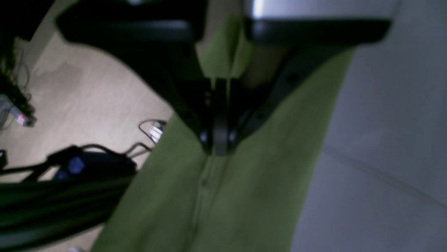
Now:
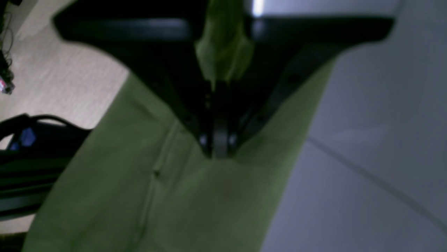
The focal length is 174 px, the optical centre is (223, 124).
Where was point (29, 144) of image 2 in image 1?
[78, 171]
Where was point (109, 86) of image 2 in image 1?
[129, 112]
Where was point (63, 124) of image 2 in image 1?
[104, 151]
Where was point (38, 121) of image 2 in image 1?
[84, 150]
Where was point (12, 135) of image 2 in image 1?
[56, 166]
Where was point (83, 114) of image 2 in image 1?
[105, 139]
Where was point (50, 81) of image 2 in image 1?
[73, 112]
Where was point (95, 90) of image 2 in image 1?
[116, 116]
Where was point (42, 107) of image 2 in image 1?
[67, 136]
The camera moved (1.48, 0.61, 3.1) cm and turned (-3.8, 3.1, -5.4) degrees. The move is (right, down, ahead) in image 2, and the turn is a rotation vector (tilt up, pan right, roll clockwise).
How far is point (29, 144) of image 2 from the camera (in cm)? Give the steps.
Same point in image 1: (78, 171)
Lens distortion: too large to triangulate
Depth ≈ 24.3 cm
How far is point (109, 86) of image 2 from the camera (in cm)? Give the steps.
Same point in image 1: (129, 112)
Lens distortion: too large to triangulate
Depth ≈ 100.1 cm
